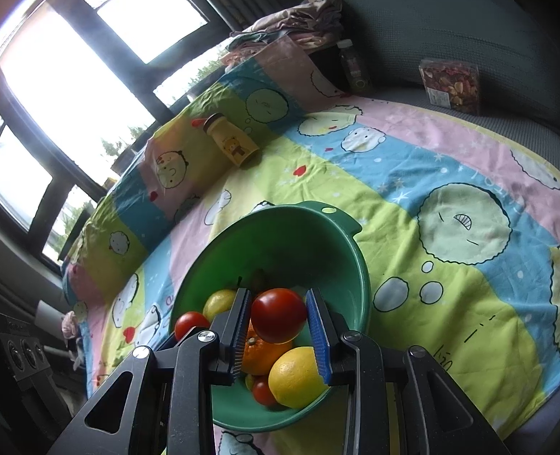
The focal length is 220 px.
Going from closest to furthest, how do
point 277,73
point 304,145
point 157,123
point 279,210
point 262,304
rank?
point 262,304 → point 279,210 → point 304,145 → point 277,73 → point 157,123

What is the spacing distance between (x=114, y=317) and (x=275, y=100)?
727 mm

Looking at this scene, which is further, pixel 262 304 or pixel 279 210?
pixel 279 210

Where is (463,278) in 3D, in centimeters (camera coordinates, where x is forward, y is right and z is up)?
(14.2, 16.1, -4.2)

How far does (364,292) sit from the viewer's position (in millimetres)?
120

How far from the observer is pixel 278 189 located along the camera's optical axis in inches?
14.08

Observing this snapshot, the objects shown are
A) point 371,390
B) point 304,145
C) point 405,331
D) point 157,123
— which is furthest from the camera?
point 157,123

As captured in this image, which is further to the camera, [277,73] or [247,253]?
[277,73]

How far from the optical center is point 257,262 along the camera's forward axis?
264 millimetres

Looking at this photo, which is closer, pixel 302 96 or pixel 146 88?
pixel 302 96

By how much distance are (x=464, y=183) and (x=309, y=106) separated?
448 millimetres

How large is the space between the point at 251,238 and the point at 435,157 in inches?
10.63

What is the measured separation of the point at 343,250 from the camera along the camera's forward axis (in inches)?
6.81

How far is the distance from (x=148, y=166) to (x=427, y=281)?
0.630m

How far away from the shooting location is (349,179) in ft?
0.976

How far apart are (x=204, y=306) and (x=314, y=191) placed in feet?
0.695

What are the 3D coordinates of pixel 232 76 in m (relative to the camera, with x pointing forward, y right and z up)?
(0.497, -0.128, 0.412)

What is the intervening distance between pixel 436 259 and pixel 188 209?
0.513 metres

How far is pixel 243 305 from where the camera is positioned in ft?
0.331

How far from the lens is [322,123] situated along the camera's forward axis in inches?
17.74

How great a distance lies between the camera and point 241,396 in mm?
167

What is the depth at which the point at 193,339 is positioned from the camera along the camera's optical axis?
0.072m

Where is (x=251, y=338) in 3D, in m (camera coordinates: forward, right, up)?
(0.170, -0.024, -0.093)
